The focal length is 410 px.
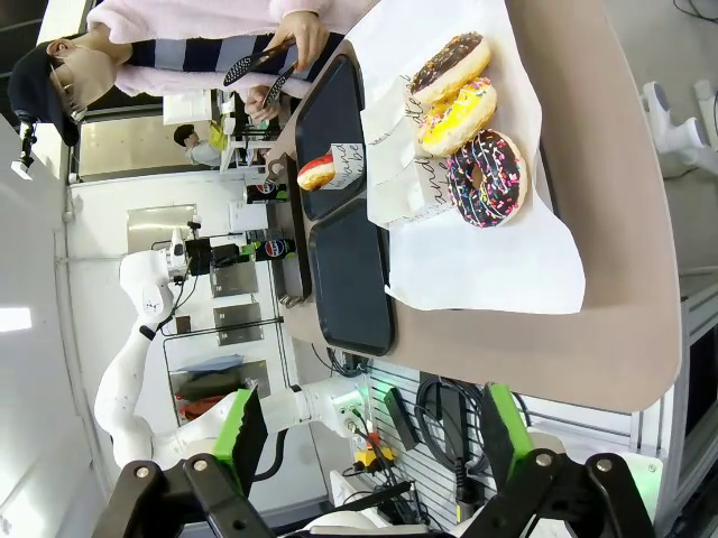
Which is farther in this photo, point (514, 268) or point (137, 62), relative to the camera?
point (137, 62)

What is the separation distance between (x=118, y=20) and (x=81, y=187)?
2.59 m

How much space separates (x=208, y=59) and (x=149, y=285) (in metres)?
0.52

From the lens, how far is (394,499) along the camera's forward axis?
70.6 centimetres

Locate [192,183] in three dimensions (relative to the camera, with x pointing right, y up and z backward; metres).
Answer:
(-1.182, 0.725, -2.801)

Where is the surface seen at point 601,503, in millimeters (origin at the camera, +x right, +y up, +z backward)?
(57, -51, -72)

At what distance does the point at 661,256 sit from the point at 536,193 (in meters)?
0.11

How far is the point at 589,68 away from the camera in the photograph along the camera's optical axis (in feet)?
0.86

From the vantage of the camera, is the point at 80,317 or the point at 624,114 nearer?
the point at 624,114

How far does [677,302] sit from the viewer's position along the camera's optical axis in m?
0.23

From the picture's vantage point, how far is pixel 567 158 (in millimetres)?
304

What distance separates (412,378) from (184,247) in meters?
0.58

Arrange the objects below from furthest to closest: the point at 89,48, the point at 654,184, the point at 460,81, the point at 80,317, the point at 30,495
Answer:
the point at 80,317 > the point at 30,495 > the point at 89,48 > the point at 460,81 > the point at 654,184

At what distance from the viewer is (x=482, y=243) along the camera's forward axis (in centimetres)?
36.7

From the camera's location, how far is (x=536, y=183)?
0.30 metres

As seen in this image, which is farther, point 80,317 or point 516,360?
point 80,317

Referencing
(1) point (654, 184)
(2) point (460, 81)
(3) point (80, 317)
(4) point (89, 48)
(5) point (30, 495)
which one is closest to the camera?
(1) point (654, 184)

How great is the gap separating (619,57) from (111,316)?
3175 mm

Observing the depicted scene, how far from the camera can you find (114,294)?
105.19 inches

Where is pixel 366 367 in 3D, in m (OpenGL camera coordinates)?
(0.025, -0.161, -0.761)

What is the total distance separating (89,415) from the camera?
2.61 metres

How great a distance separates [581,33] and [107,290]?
10.310ft

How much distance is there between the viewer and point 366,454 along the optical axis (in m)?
0.71
